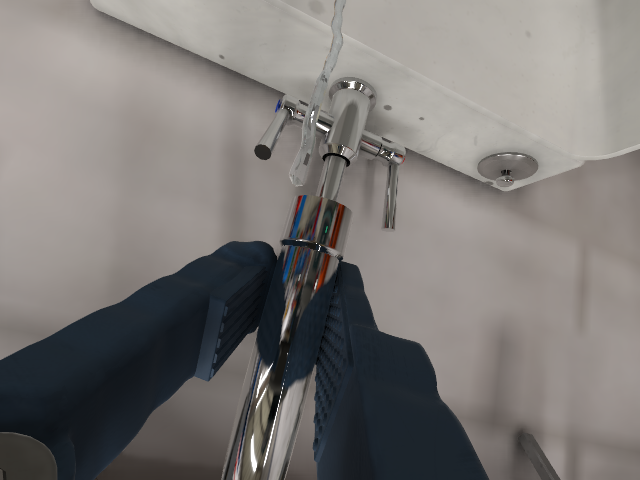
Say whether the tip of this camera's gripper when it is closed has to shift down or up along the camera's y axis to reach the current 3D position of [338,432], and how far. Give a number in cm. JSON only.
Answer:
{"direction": "down", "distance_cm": 2.0}

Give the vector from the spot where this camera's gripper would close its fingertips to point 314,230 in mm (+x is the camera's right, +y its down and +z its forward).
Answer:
(-4, -26, -29)

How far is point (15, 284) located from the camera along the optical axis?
28.3 cm

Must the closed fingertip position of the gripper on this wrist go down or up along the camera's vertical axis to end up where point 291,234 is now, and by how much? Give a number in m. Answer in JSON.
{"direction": "up", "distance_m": 0.025}

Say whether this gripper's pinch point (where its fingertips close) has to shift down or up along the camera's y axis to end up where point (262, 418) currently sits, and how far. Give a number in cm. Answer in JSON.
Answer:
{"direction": "down", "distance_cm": 3.4}

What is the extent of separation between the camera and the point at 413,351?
8.2 centimetres

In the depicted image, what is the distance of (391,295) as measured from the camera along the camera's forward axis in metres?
0.40

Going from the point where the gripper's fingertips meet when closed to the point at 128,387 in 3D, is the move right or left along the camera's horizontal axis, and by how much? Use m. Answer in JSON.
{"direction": "left", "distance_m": 0.040}

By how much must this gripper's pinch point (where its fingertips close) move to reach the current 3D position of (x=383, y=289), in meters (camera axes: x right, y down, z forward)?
(0.075, 0.037, 0.254)

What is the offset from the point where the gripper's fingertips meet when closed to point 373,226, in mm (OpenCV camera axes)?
(64, -40, 263)

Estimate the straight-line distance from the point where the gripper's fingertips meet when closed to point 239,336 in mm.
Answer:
44

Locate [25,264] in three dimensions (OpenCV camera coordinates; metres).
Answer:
(-0.258, 0.021, 0.287)

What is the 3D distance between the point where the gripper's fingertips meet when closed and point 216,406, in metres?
0.25

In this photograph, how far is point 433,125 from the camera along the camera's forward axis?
0.38m

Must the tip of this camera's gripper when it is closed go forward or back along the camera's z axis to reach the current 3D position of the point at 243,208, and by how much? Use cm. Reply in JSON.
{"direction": "forward", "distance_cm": 21.4}

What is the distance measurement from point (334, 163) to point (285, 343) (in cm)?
25.1

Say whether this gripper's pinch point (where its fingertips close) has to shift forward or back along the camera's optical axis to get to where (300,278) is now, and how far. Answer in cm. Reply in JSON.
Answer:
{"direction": "back", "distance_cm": 3.1}

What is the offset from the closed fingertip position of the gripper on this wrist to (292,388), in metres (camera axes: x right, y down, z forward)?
(-0.011, 0.025, -0.036)
